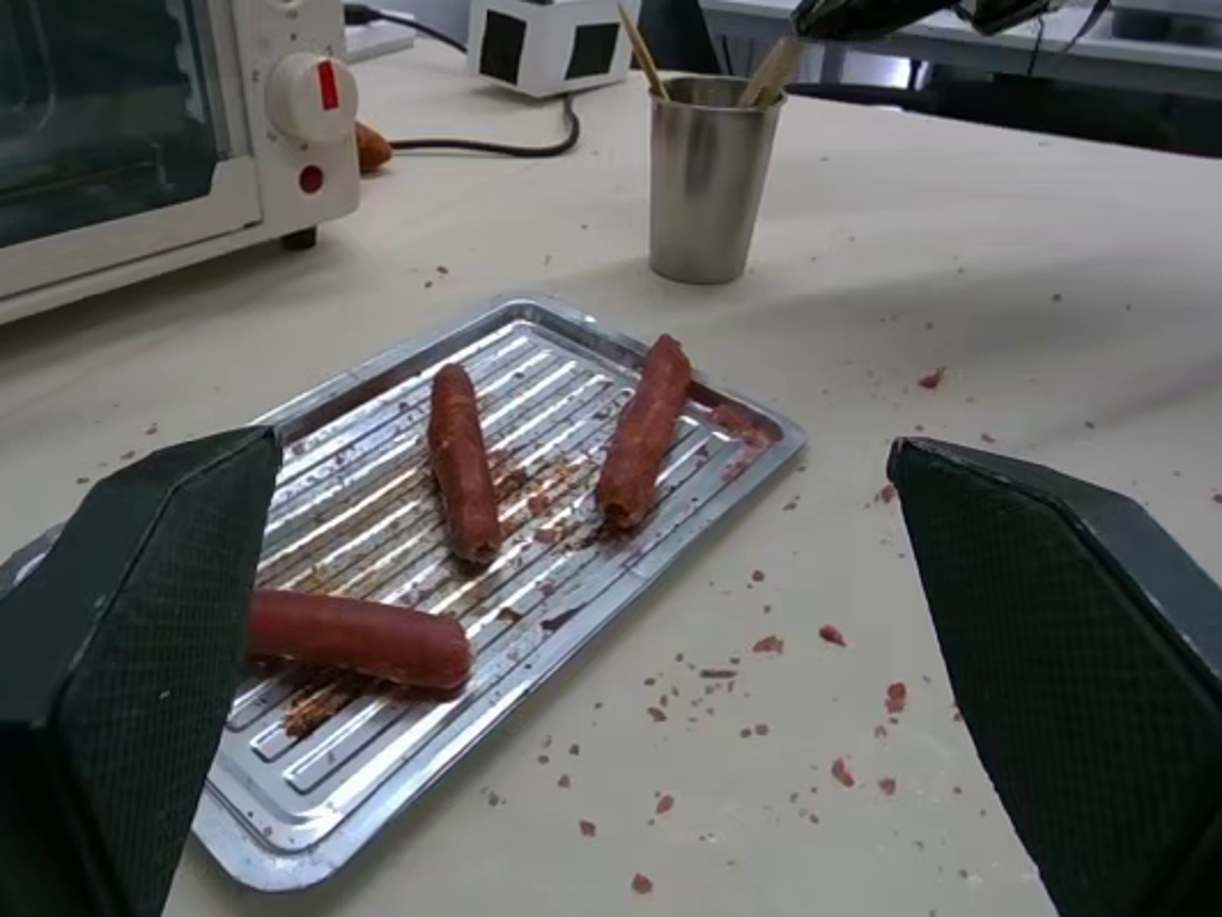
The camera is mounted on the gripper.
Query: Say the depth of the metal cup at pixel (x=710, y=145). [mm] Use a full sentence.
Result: In camera coordinates, the metal cup at pixel (x=710, y=145) has a depth of 407 mm.
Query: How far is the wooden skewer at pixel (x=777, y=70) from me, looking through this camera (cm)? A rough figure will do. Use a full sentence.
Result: In camera coordinates, the wooden skewer at pixel (x=777, y=70) has a depth of 39 cm.
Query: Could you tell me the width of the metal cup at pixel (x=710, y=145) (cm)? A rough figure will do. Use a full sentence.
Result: The metal cup at pixel (x=710, y=145) measures 5 cm across.
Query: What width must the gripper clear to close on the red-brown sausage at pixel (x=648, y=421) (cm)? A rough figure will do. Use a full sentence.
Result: To grasp the red-brown sausage at pixel (x=648, y=421), the gripper must open about 2 cm.
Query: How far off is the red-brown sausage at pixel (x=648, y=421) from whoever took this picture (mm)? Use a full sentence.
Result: The camera is separated from the red-brown sausage at pixel (x=648, y=421) by 301 mm.
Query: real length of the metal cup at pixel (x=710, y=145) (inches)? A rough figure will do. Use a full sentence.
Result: Tip to tip, the metal cup at pixel (x=710, y=145) measures about 4 in.
